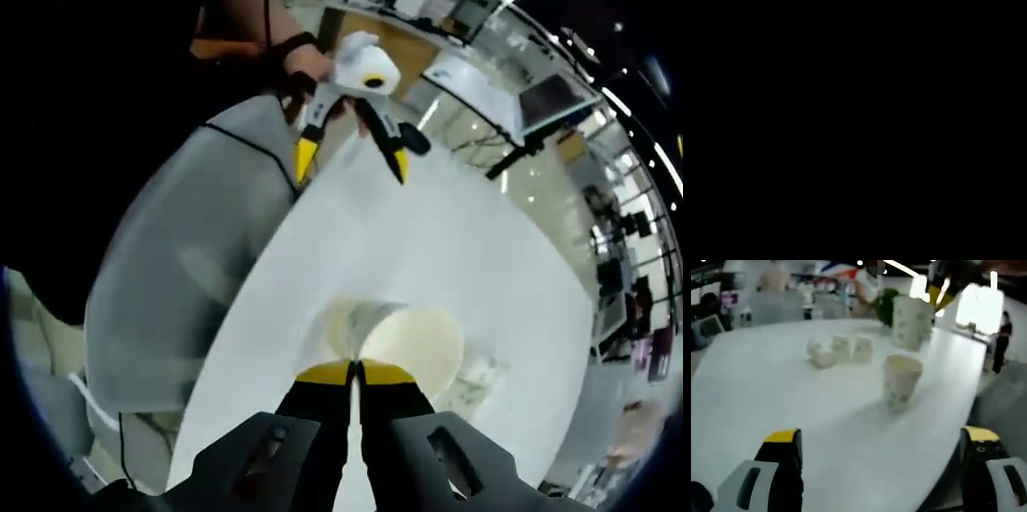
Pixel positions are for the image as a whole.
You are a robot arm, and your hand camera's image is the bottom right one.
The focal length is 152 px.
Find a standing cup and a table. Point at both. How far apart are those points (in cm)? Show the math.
Standing cup: pixel (902, 380), depth ≈ 24.8 cm
Table: pixel (762, 397), depth ≈ 24.0 cm
Gap across the image ≈ 27.8 cm
Depth gap = 24.8 - 24.0 = 0.8 cm
Total distance = sqrt(gap across the image^2 + depth gap^2) = sqrt(27.8^2 + 0.8^2) = 27.8 cm
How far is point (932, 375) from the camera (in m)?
0.470
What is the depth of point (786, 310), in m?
0.953
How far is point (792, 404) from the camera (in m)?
0.248
